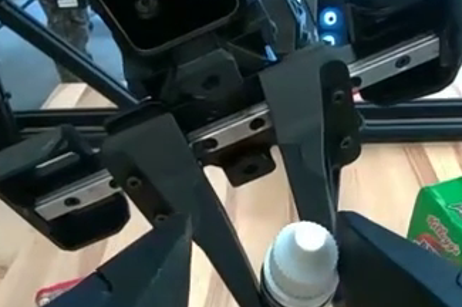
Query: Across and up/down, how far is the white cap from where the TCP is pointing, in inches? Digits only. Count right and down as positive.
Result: [+0.2, +0.0]
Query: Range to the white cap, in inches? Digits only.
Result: 4.0
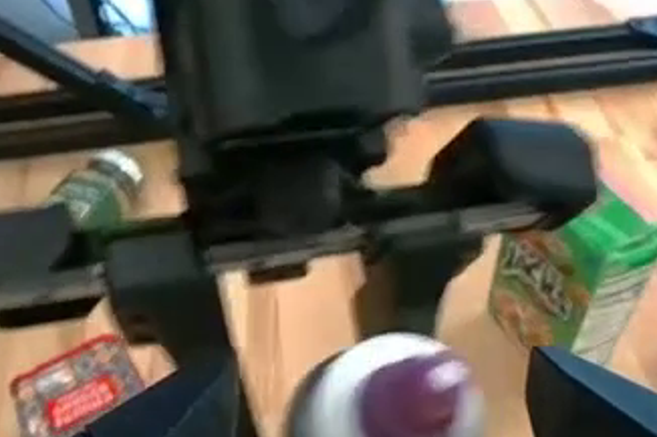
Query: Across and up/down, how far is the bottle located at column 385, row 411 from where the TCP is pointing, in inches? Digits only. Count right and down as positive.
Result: [-0.1, +0.0]
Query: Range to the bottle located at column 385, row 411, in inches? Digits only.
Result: 4.1
